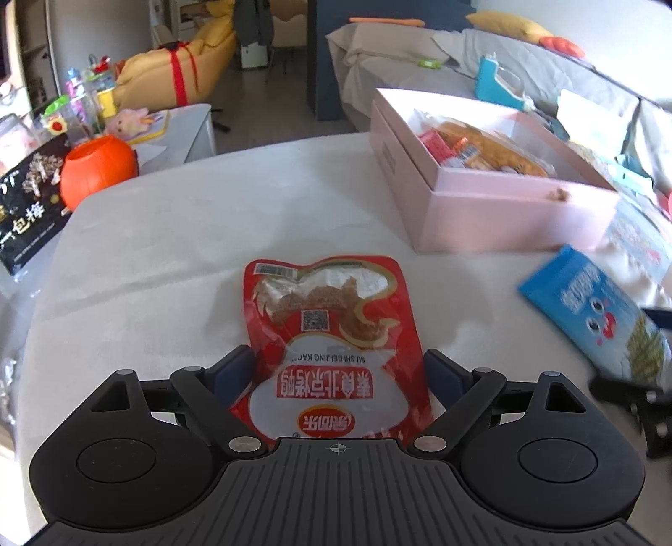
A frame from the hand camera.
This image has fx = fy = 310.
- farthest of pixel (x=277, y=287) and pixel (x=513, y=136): Pixel (x=513, y=136).
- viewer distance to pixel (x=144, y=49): 268cm.
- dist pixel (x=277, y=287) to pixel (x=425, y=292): 9cm.
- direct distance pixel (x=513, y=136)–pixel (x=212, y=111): 223cm.
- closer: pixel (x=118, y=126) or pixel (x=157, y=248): Pixel (x=157, y=248).
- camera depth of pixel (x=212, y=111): 195cm.
